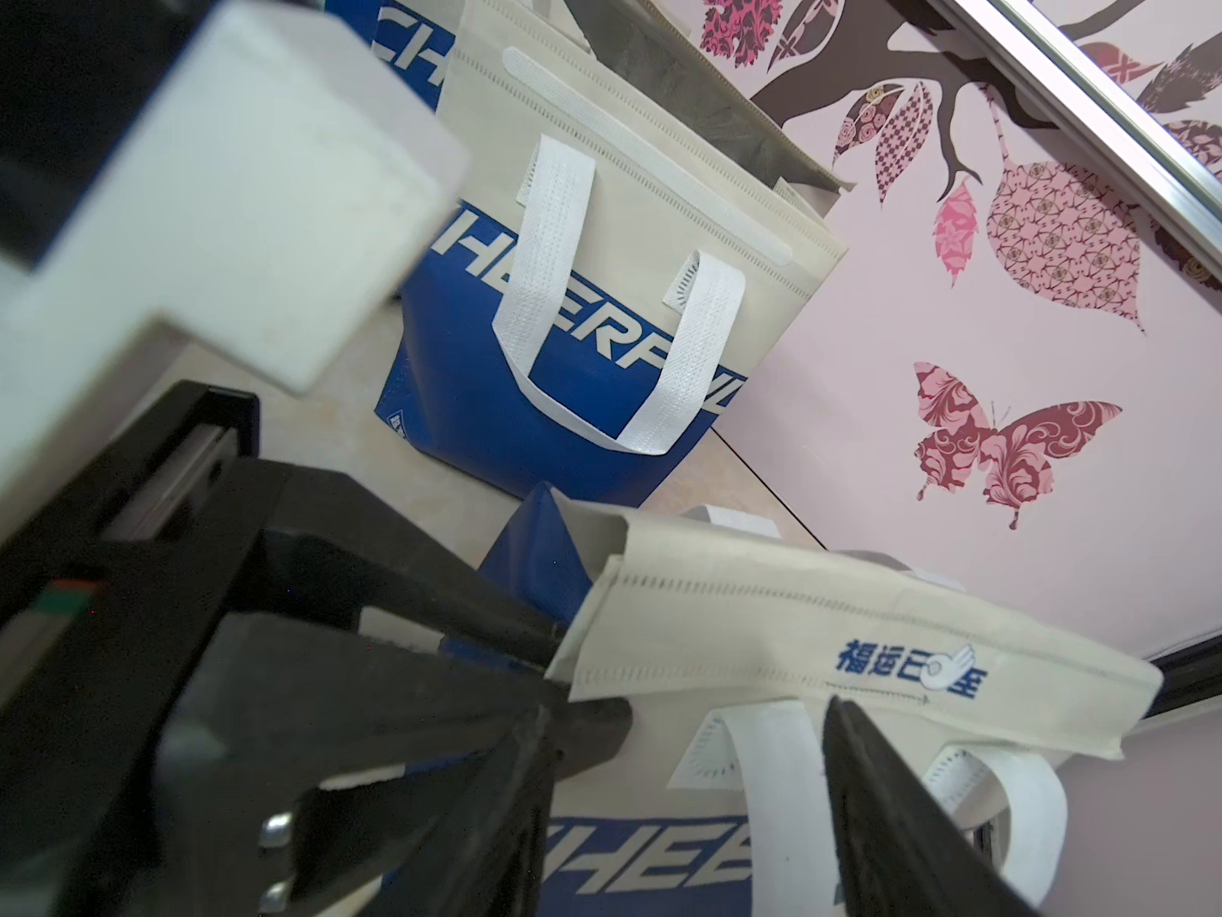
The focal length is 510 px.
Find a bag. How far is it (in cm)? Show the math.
Location: (602, 294)
Endpoints: (448, 462), (632, 86)
Apparent size = √((632 - 448)² + (462 - 86)²) = 419 px
True size ≈ 24.7 cm
Distance = focal length × true size / apparent size = 510 × 24.7 / 419 = 30.1 cm
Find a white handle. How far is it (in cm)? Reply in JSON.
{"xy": [561, 173], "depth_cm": 23.4}
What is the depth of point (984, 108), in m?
0.440
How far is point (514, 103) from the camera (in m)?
0.235
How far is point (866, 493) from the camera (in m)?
0.599
